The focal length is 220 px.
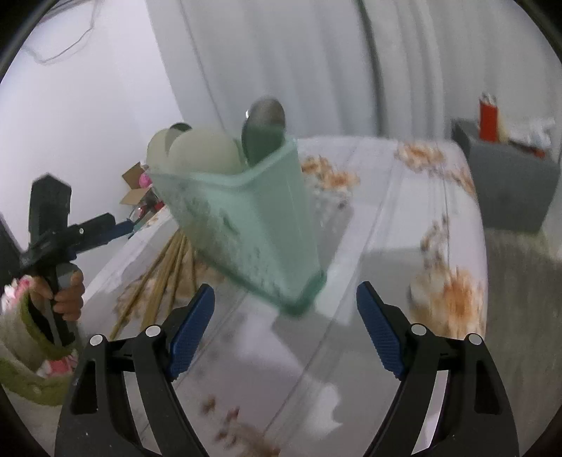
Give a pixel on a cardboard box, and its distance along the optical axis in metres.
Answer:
[135,190], 1.158 metres

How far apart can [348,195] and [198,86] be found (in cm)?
121.5

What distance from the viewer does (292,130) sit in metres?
1.058

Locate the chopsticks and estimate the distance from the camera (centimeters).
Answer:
(165, 270), 29.2 centimeters

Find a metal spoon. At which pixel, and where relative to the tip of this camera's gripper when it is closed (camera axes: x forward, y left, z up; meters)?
[265, 130], offset (-0.016, 0.014, 0.094)

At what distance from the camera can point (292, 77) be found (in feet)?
2.777

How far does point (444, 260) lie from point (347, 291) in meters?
0.114

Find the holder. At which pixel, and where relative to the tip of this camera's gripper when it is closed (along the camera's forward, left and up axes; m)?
(246, 218), offset (-0.001, 0.026, 0.044)

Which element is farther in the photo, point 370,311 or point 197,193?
point 197,193

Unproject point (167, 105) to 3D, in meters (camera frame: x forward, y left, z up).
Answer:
(0.957, 0.702, 0.728)

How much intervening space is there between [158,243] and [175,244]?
54 mm

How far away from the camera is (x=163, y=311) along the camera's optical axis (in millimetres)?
233

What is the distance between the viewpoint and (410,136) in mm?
735

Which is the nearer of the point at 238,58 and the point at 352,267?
the point at 352,267

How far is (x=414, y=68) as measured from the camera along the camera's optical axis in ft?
1.775

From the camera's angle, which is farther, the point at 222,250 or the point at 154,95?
the point at 154,95

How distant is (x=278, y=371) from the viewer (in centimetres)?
15.8

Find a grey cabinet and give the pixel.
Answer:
[509, 182]

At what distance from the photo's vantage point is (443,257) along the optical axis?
18.9 centimetres

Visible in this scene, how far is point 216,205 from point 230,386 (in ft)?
0.519

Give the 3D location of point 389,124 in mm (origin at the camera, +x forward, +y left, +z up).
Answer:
(761, -432, 452)

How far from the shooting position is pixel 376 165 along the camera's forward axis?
37.1 centimetres
